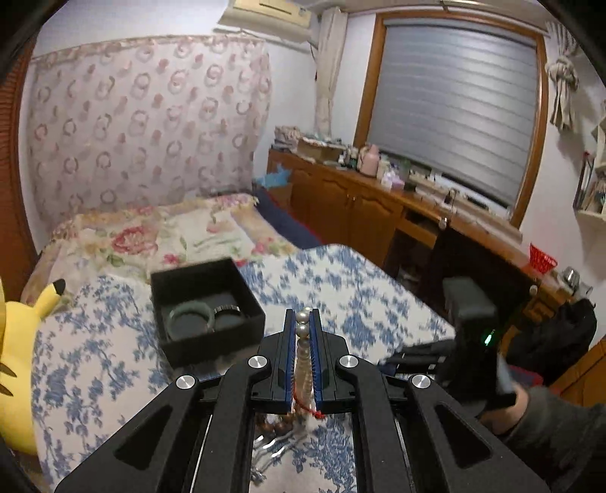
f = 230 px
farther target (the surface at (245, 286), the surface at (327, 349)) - The surface at (245, 286).
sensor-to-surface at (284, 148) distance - 208 centimeters.
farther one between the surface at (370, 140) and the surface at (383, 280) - The surface at (370, 140).
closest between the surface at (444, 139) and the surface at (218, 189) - The surface at (444, 139).
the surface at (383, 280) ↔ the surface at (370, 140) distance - 180 centimeters.
